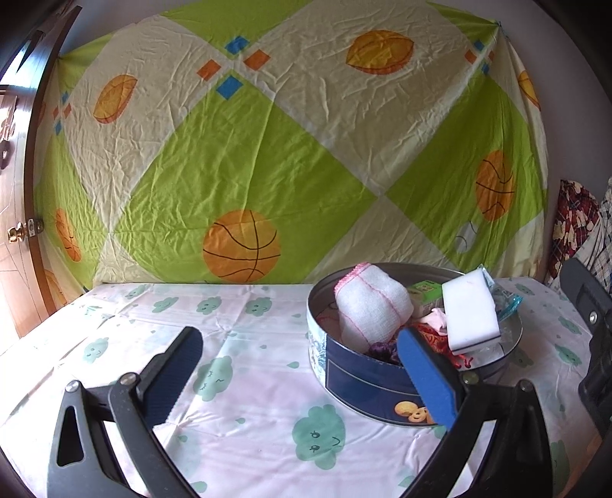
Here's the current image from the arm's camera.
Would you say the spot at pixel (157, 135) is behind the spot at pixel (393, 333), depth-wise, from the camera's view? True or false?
true
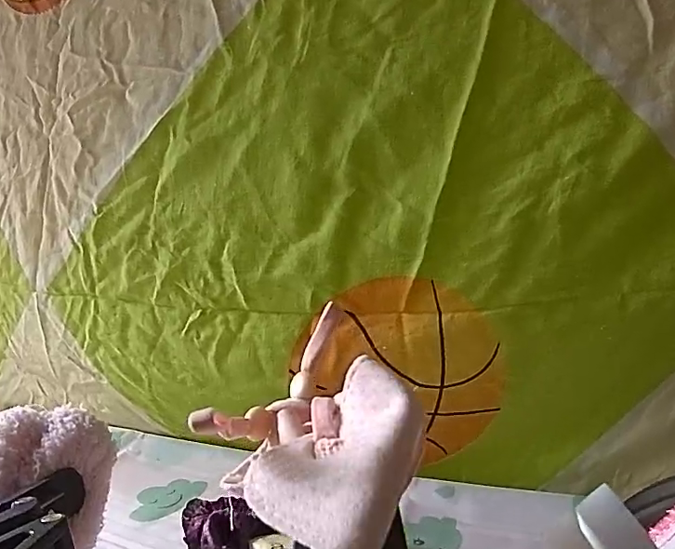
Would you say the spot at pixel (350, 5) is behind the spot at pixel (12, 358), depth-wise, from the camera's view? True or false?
false
